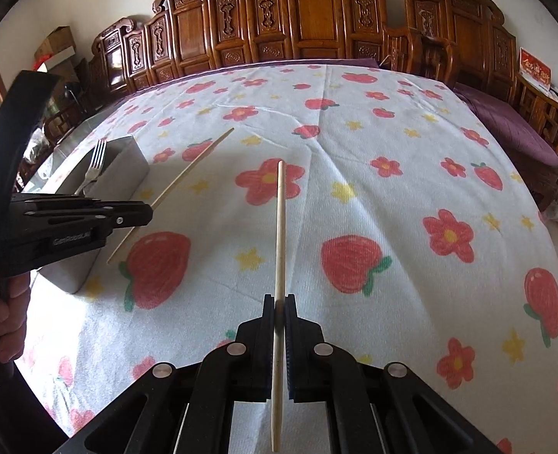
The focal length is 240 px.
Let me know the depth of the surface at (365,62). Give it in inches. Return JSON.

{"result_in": 33.2}

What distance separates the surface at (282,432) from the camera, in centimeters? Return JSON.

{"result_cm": 10.0}

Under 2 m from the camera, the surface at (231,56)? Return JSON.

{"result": true}

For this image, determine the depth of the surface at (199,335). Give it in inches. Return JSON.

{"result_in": 5.7}

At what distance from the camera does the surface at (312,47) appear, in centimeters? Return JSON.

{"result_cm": 93.2}

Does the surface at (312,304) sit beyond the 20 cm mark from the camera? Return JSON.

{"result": false}

